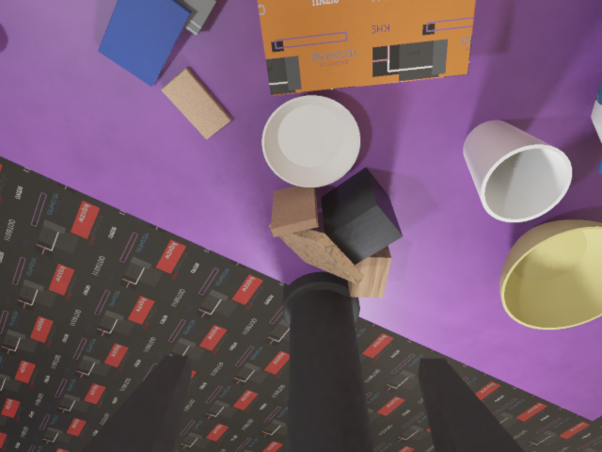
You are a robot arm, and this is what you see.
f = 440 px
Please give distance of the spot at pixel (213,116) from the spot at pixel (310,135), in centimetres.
9
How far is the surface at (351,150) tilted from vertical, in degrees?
36
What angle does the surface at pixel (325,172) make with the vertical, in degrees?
37
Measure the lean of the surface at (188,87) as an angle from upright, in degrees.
90
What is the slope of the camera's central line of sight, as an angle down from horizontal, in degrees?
56
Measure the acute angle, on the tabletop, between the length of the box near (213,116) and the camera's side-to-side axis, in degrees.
54
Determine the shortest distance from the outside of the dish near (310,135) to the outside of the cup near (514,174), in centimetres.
10
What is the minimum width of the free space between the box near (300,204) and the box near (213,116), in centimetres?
8
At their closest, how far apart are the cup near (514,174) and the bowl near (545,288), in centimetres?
5
